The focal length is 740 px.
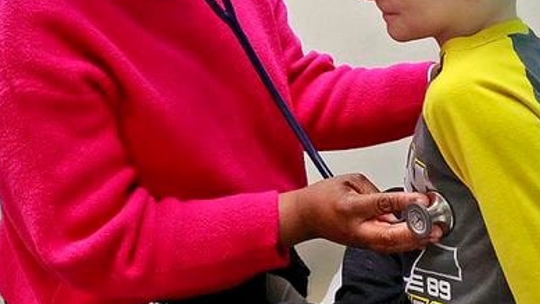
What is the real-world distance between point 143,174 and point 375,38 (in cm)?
93

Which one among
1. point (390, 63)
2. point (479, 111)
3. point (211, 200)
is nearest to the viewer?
point (479, 111)

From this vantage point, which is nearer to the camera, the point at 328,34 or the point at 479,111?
the point at 479,111

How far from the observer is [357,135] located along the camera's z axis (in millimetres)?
1210

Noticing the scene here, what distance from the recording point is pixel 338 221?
891 mm

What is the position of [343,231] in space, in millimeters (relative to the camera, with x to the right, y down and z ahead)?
(85, 93, 901)

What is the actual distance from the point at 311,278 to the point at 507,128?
2.84ft

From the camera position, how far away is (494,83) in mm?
800

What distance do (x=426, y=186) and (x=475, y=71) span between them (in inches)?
6.3

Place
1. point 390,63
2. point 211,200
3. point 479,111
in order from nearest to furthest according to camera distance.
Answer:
point 479,111
point 211,200
point 390,63

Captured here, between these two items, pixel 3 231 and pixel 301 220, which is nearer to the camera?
pixel 301 220

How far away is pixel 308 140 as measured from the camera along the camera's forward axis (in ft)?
3.73

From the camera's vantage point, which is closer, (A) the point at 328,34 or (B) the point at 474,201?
(B) the point at 474,201

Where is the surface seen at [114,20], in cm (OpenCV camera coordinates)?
(-20, -17, 93)

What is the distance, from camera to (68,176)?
866 millimetres

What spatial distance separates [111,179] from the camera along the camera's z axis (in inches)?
35.4

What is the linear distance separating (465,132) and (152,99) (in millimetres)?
385

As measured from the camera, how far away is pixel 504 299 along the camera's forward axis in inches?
33.8

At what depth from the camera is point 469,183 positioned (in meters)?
0.83

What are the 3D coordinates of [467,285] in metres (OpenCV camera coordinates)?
(0.22, 0.15, 0.89)

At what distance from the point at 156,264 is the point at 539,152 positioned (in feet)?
1.46

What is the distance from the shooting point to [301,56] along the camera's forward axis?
4.20 ft

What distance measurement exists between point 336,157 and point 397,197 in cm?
100
